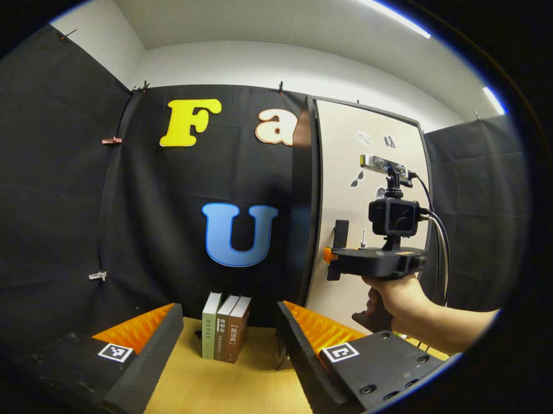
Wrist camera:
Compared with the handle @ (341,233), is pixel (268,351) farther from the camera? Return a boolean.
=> True
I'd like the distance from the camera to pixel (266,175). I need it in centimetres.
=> About 91.6 centimetres.
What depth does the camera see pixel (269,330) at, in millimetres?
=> The camera is 800 millimetres from pixel (269,330).
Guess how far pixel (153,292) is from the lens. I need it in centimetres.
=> I'd estimate 74.0 centimetres.
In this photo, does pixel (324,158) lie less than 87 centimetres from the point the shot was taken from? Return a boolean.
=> True
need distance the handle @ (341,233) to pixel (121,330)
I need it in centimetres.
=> Roughly 42.7 centimetres in a straight line.
